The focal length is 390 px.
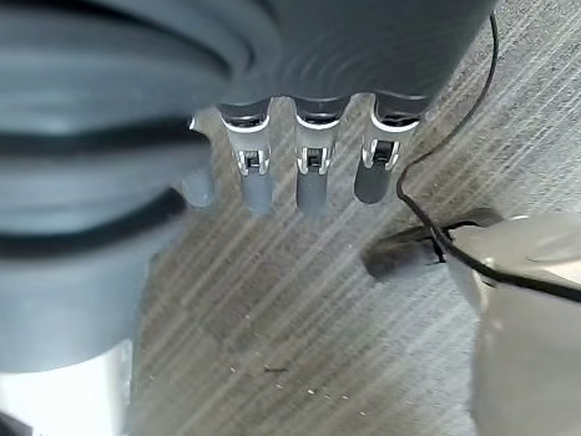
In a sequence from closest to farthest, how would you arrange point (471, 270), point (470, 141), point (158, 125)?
point (158, 125) → point (471, 270) → point (470, 141)

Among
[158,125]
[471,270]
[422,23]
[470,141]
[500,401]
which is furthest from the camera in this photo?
[470,141]

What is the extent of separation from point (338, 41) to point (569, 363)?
171mm

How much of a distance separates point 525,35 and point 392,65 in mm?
520

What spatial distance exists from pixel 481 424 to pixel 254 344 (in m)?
0.491

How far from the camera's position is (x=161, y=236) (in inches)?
2.78

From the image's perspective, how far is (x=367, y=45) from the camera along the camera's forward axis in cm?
8.8

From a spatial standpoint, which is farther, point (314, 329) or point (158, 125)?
point (314, 329)

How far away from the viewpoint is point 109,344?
6.7cm

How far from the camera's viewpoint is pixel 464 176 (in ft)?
1.792

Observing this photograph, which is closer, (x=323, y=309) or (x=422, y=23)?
(x=422, y=23)

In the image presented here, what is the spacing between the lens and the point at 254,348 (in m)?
0.643

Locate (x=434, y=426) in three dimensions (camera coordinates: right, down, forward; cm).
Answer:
(22.1, 32.2, 59.4)

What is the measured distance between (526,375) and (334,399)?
1.631 ft

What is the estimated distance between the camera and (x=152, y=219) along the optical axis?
0.067m

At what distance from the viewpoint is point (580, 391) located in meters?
0.156

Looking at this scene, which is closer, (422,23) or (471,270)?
(422,23)

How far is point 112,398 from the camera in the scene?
72 mm

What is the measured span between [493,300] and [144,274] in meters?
0.230

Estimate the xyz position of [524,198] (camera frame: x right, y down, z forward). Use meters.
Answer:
(0.301, -0.023, 0.532)

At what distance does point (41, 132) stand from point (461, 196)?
56.7cm

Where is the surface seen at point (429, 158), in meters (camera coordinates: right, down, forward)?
(0.187, -0.079, 0.554)

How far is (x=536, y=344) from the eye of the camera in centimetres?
19.2
